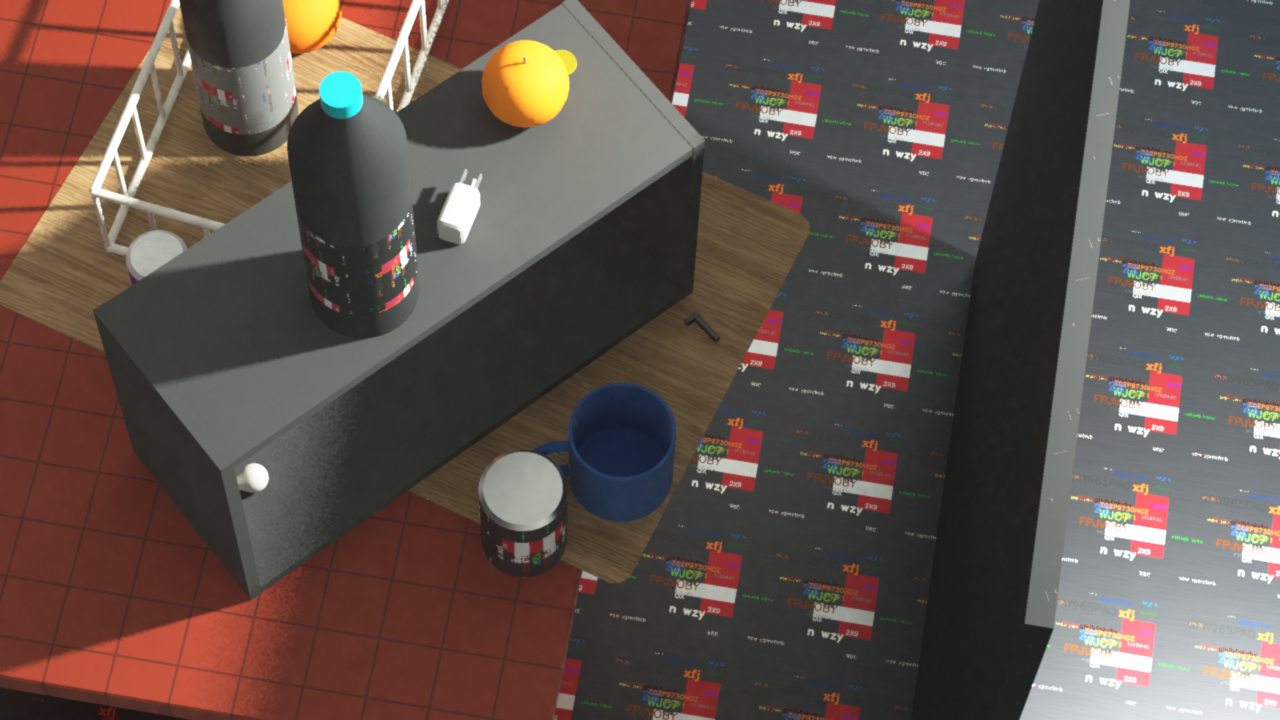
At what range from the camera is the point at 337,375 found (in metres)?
2.555

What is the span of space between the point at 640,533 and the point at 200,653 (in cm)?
38.8

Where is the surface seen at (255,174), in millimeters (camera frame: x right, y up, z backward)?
(-349, 168, -2942)

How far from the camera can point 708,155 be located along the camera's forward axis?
3.986m

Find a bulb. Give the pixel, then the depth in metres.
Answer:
(252,478), 2.772 metres

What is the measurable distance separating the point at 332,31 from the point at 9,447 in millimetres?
484

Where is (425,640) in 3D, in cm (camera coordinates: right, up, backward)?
(-18.2, -23.8, -275.0)

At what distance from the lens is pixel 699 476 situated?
3797 mm

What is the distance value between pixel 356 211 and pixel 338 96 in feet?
0.357

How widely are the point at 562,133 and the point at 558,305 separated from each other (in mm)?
261

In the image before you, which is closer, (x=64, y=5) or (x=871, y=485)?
(x=64, y=5)

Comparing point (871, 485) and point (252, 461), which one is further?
point (871, 485)

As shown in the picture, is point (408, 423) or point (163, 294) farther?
point (408, 423)

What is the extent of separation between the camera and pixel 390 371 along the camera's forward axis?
2.846 meters

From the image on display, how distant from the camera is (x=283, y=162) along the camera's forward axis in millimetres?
2948

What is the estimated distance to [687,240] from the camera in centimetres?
279.6

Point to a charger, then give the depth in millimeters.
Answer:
(459,211), 2588 millimeters

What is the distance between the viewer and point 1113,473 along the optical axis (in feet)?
12.502

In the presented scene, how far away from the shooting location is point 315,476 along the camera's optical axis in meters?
2.800
